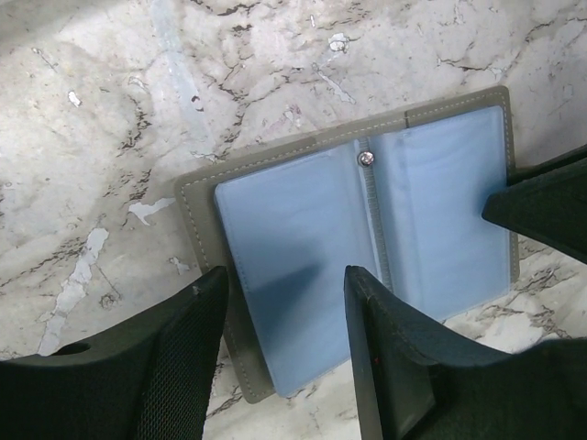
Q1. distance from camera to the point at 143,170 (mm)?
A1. About 148mm from the camera.

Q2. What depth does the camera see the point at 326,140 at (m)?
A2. 0.164m, roughly.

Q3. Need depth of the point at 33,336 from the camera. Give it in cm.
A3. Maybe 15.0cm.

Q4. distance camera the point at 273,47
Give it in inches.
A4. About 6.0in.

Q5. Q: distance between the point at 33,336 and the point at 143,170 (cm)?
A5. I'd say 7.5cm.

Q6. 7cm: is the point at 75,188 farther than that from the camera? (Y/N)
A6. Y

